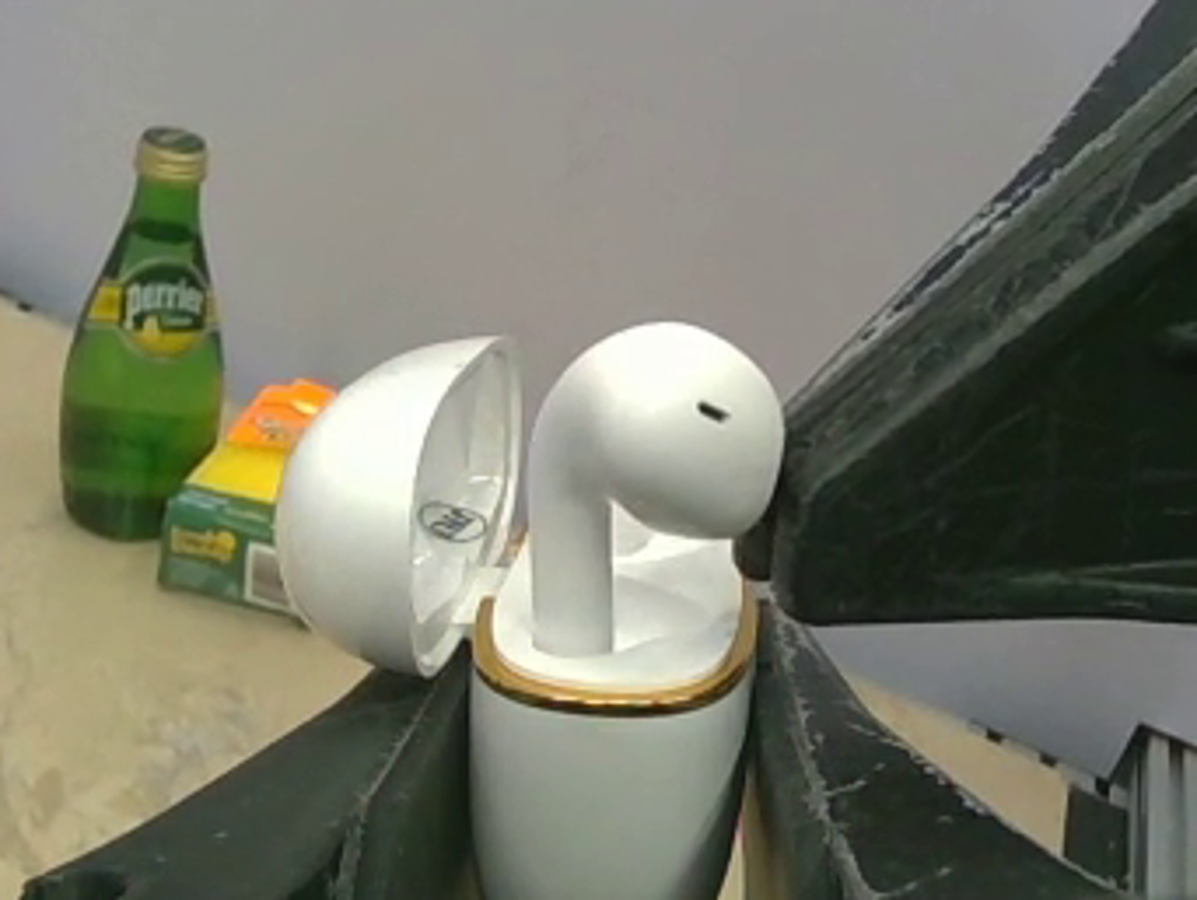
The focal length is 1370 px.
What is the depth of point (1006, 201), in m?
0.119
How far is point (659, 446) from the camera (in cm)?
9.8
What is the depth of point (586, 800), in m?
0.104
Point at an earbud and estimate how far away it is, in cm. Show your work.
Position in the image: (663, 425)
Endpoints: (533, 559), (752, 363)
Size in the image = sqrt((752 - 533)^2 + (559 - 363)^2) = 294 px
True size: about 2.2 cm
Distance = focal length * true size / size in the image = 1370 * 2.2 / 294 = 10.3 cm
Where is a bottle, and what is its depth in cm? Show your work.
Position in the image: (141, 383)
Endpoints: (78, 332), (218, 332)
Size in the image = 218 - 78 = 140 px
True size: about 5.7 cm
Distance = focal length * true size / size in the image = 1370 * 5.7 / 140 = 55.8 cm
